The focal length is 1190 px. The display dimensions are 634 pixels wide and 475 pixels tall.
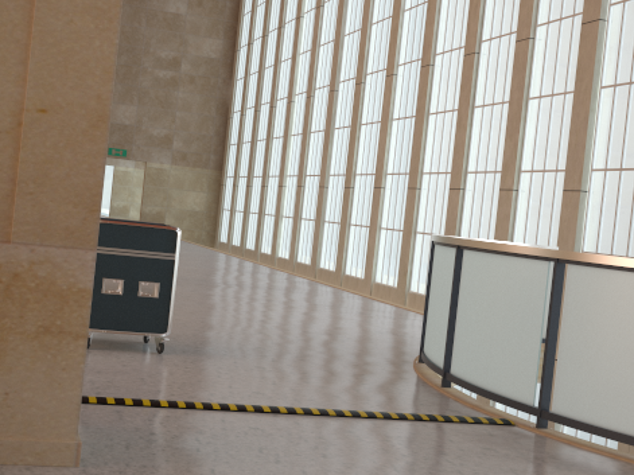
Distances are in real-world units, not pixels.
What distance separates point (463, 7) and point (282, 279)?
8.99 m

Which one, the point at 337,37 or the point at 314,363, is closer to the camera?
the point at 314,363

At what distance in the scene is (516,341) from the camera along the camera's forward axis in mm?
11995

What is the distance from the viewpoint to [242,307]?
2248 centimetres

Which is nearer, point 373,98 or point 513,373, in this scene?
point 513,373

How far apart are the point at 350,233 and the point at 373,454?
99.6 feet

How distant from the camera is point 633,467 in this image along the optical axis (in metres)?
9.97

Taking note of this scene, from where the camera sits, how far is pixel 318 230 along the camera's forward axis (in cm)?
4322

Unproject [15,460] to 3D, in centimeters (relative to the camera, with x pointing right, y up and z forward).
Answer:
(-198, -147, 798)

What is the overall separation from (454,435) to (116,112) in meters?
52.5

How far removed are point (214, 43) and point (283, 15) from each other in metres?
10.8

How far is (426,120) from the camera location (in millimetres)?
33478

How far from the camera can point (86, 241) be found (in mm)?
8060

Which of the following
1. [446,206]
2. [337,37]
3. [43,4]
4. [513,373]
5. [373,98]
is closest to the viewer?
[43,4]

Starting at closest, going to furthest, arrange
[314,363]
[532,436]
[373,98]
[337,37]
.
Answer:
[532,436] → [314,363] → [373,98] → [337,37]

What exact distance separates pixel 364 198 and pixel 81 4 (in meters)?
30.8

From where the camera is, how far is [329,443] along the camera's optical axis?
9.77 meters

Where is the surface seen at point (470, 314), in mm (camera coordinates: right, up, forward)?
(1707, -853, 13151)

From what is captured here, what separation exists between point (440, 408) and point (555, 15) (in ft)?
52.5

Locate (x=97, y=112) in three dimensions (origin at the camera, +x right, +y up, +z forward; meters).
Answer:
(-1.45, 0.83, 8.04)

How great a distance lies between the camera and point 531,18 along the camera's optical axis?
2713 centimetres

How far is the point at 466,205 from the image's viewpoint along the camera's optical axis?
30.2 m
